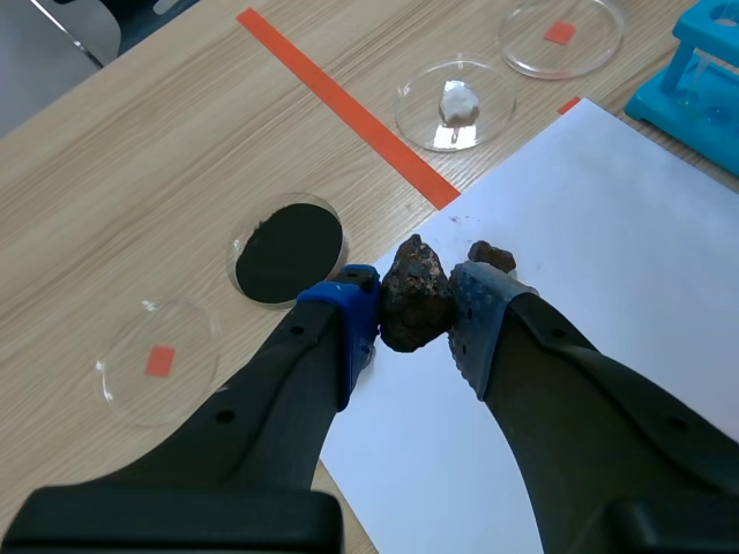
<question>The petri dish at <419, 115> — how wide is it in reality (centimeters)?</question>
<answer>9.2 cm</answer>
<question>Could you work out the distance between the white paper sheet at <621, 233> and the dark brown mineral at <417, 302> (centimeters)?</question>
<answer>22.1 cm</answer>
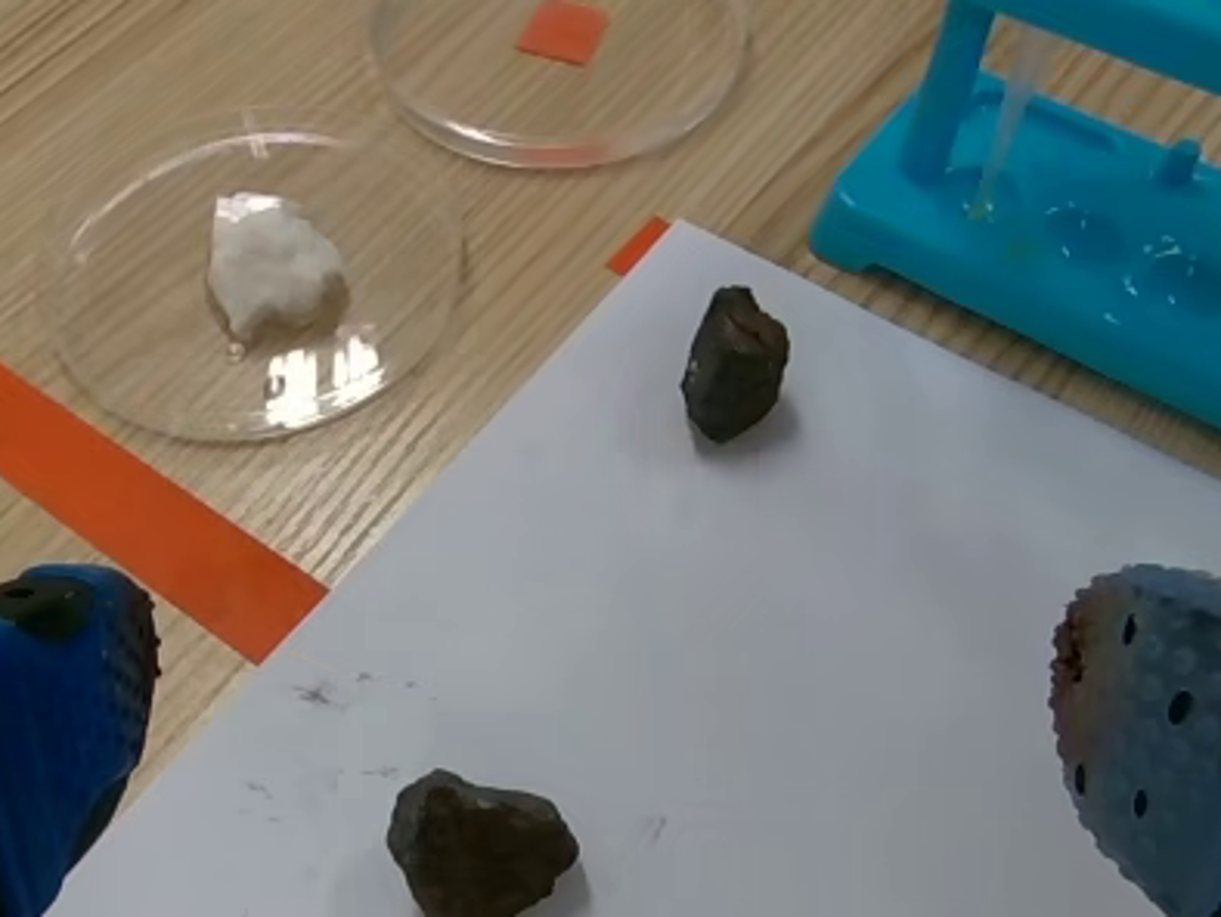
<question>The dark brown mineral at <481, 850> — how wide is it in reality (centimeters)?</question>
<answer>2.4 cm</answer>
<question>Could you work out the distance between the petri dish at <447, 26> and the dark brown mineral at <481, 850> (centimeters)?</question>
<answer>22.3 cm</answer>
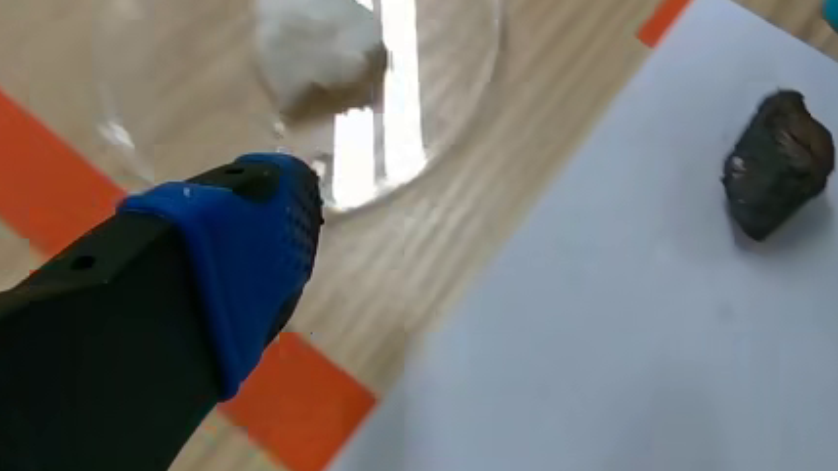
<question>Could you work out the distance between the white paper sheet at <667, 434> and the petri dish at <188, 106> (centimeters)?</question>
<answer>12.2 cm</answer>
